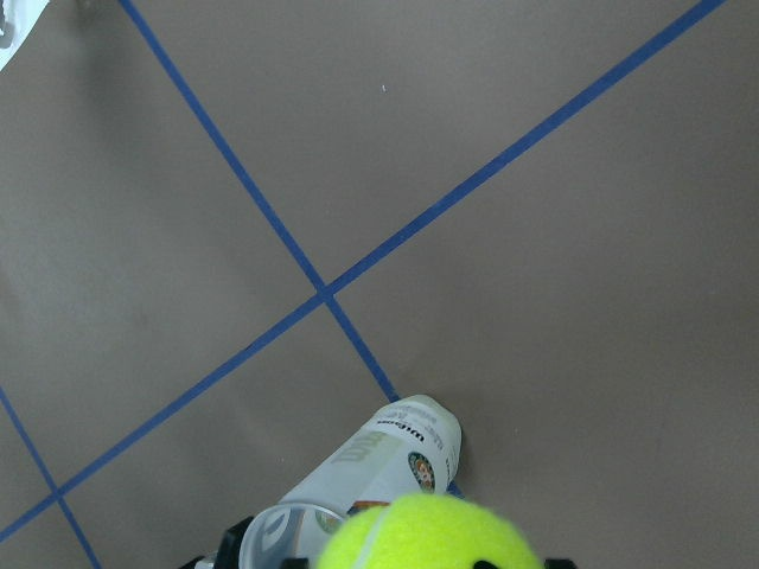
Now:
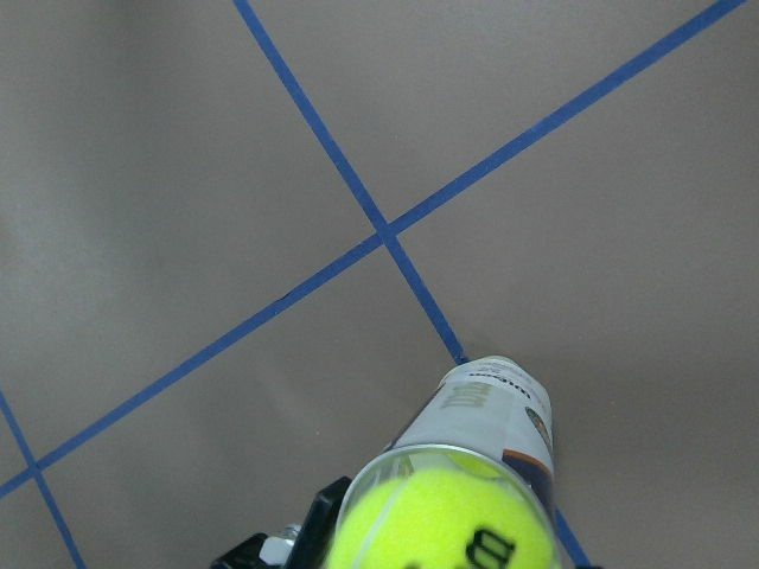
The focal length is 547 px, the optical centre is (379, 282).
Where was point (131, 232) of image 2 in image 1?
[119, 296]
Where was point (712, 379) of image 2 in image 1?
[589, 408]
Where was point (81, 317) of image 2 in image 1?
[84, 367]
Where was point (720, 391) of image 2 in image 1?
[597, 418]
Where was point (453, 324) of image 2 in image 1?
[384, 367]
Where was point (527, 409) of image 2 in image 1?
[411, 454]
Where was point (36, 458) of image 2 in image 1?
[57, 485]
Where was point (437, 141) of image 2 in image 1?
[360, 216]
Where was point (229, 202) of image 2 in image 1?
[196, 269]
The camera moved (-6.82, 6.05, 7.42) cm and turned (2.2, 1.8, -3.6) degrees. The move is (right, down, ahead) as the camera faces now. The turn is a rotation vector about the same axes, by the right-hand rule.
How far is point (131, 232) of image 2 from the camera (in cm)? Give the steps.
Same point in image 1: (119, 296)
Lens distortion: small
With the camera's turn undone = (119, 296) rotated by (-2.2, -1.8, 3.6) degrees = (96, 300)
Disparity in y = 300 - 232 = 68 px
Pixels from centre = 300 - 282 = 18 px
Depth = (focal length * move down - pixels from centre * move ahead) / disparity = (547 * 6.05 - 18 * 7.42) / 68 = (3309.35 - 133.56) / 68 = 3175.79 / 68 = 46.7 cm
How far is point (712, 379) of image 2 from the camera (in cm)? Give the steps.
Same point in image 1: (589, 408)
Lens distortion: small
With the camera's turn undone = (589, 408) rotated by (-2.2, -1.8, 3.6) degrees = (563, 441)
Disparity in x = 563 - 712 = -149 px
Pixels from centre = 563 - 379 = 184 px
Depth = (focal length * move right - pixels from centre * move ahead) / disparity = (547 * (-6.82) - 184 * 7.42) / (-149) = (-3730.54 - 1365.28) / (-149) = -5095.82 / (-149) = 34.2 cm
